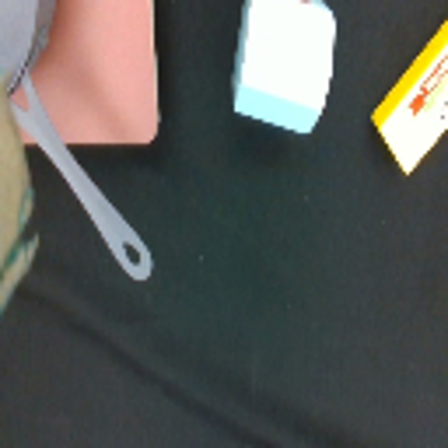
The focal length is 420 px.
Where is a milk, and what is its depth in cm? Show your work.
Position in the image: (285, 64)
Endpoints: (235, 59), (329, 68)
Span in pixels = √((329 - 235)² + (68 - 59)²) = 94 px
Real span ≈ 5.4 cm
Depth = focal length × real span / span in pixels = 420 × 5.4 / 94 = 24.1 cm
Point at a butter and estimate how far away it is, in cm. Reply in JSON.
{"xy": [418, 99], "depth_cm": 29.6}
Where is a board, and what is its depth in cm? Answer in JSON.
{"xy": [96, 71], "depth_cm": 27.0}
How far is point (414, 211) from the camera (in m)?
0.341
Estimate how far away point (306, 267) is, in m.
0.354
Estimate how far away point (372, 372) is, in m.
0.386
